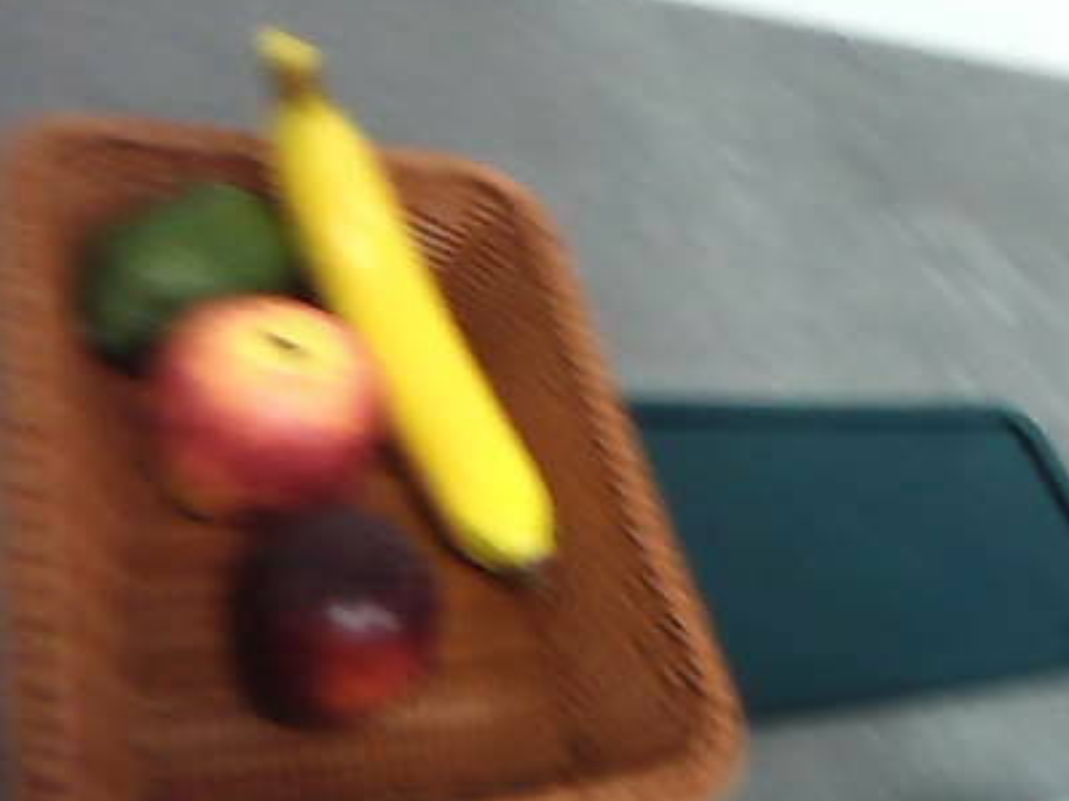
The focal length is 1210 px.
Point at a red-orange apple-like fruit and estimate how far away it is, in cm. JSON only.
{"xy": [261, 400], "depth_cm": 36.7}
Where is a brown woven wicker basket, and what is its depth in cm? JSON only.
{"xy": [604, 730], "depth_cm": 40.2}
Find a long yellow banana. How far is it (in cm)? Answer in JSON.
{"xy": [405, 325], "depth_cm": 42.9}
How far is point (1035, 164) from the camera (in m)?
0.847
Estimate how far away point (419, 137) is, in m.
0.597
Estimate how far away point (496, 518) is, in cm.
41.1
